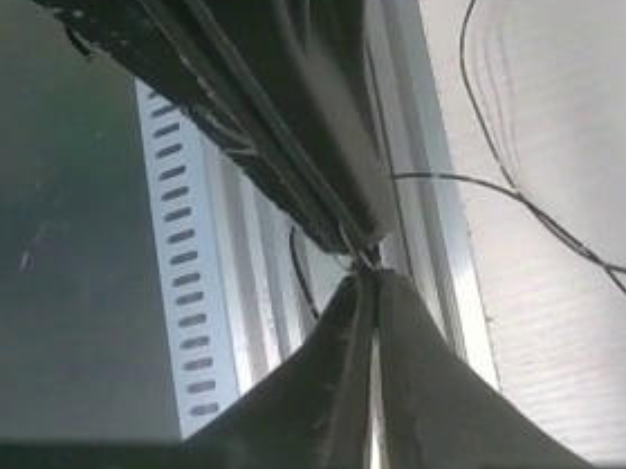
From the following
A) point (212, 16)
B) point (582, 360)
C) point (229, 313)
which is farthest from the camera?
point (229, 313)

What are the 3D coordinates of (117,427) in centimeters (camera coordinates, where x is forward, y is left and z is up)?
(46.3, 10.0, -9.9)

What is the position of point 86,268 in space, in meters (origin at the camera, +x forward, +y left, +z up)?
(0.486, 0.122, -0.018)

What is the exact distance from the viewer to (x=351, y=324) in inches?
4.82

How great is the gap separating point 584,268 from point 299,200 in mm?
232

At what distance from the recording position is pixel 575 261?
1.124 feet

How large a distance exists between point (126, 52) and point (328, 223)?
0.041 metres

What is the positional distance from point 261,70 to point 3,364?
436 millimetres

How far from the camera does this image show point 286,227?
1.367 ft

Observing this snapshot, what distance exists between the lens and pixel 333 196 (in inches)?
5.37

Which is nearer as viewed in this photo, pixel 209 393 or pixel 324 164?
pixel 324 164

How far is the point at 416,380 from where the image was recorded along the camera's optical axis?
0.100 meters

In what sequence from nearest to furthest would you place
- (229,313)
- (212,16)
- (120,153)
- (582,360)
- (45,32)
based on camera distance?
(212,16), (582,360), (229,313), (120,153), (45,32)

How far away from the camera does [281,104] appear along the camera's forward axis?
12.5cm

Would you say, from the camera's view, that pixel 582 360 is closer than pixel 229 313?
Yes

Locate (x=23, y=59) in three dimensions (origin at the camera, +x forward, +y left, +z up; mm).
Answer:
(531, 171, 104)

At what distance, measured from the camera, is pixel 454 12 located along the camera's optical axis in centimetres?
38.2

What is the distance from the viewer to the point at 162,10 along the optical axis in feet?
0.379

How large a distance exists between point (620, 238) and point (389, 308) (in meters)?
0.231

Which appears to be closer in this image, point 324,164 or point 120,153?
point 324,164

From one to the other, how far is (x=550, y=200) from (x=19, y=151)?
1.056ft

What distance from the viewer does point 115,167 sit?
48.1 cm
